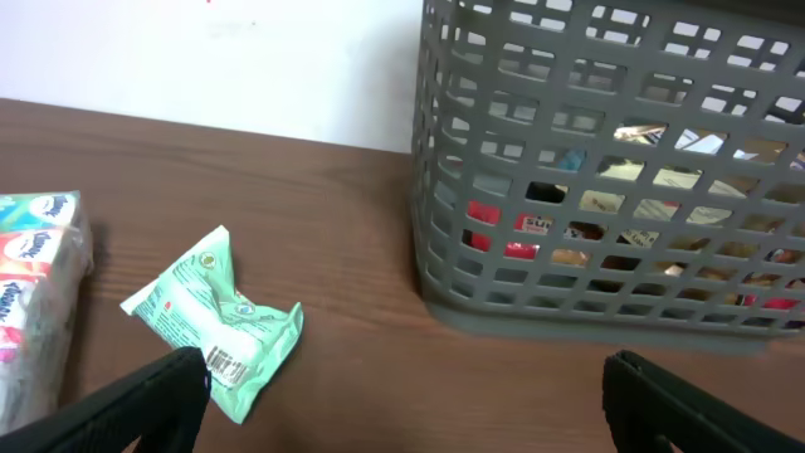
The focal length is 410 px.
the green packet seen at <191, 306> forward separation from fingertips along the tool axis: 139mm.
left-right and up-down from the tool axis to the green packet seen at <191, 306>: Left by 136mm, down by 86mm.
